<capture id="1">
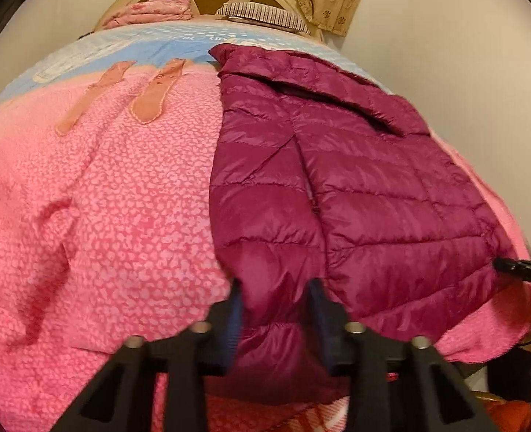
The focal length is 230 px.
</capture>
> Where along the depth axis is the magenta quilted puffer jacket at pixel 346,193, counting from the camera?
0.168 m
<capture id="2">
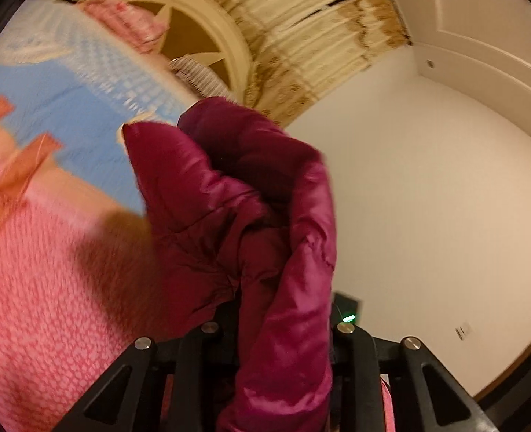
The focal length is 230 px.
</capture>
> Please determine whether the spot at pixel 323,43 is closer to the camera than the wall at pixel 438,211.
no
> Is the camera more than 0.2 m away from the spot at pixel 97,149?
yes
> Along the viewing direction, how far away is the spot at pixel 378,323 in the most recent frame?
1.091 m
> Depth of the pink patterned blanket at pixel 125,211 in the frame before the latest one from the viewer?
0.125 m
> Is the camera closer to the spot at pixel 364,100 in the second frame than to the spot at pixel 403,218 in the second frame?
no
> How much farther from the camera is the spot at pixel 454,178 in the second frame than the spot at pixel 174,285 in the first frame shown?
0.956 m
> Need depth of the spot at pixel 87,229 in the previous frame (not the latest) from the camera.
0.110 m
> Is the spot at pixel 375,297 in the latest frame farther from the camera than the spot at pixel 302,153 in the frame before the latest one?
yes
